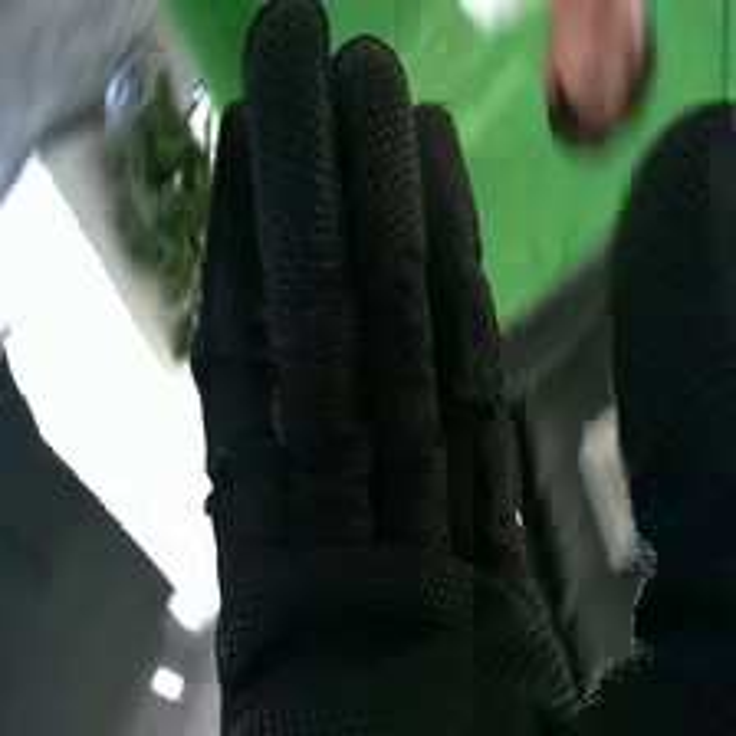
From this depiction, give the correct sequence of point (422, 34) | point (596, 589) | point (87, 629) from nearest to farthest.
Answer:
1. point (87, 629)
2. point (422, 34)
3. point (596, 589)

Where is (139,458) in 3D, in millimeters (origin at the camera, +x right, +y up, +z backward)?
(-1630, -366, -2596)

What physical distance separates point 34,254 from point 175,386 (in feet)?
2.942

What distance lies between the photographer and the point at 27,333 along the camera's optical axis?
2.338 meters

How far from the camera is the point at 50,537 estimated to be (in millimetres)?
635

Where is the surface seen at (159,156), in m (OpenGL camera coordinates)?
(-1.382, 0.771, -2.405)

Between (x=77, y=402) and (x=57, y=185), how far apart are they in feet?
2.618

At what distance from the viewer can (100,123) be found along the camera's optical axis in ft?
7.784

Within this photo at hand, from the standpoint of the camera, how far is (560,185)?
1.289 metres

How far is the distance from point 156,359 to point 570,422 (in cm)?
262.3

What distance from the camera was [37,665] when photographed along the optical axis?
59.9 cm

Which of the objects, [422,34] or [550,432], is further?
[550,432]

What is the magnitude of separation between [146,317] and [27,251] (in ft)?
2.170

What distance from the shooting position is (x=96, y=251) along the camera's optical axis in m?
2.282

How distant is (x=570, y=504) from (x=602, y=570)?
0.237 metres

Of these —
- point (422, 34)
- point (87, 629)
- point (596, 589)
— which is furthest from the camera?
point (596, 589)

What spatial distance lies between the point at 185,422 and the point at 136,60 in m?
1.339

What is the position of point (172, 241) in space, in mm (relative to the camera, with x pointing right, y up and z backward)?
(-1337, 472, -2485)

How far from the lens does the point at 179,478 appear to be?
2657 mm

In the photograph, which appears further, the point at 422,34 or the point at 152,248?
the point at 152,248

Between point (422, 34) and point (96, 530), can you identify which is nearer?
point (96, 530)

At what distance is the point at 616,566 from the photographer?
1.833 m

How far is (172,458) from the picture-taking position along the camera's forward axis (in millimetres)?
2620
